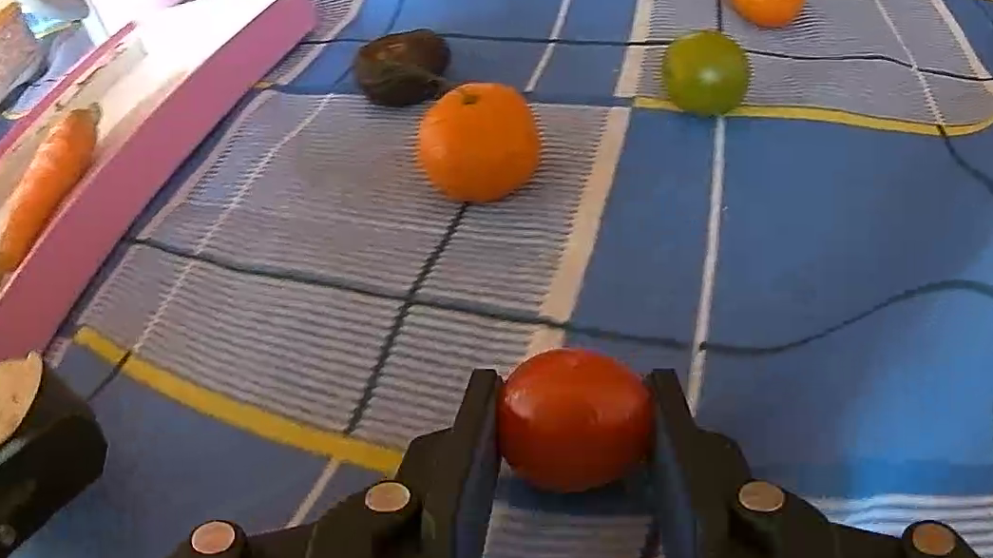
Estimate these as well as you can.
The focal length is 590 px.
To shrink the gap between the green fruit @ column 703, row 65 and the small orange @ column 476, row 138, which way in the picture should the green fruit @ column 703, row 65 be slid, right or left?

left

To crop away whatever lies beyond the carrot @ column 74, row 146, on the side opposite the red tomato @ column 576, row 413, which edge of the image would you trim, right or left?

left

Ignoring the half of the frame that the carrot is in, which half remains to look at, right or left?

right

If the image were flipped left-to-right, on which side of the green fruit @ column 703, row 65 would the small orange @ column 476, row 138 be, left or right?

right

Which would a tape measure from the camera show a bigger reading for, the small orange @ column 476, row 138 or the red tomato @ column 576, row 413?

the small orange

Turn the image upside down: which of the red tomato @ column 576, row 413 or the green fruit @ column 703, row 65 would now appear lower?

the green fruit

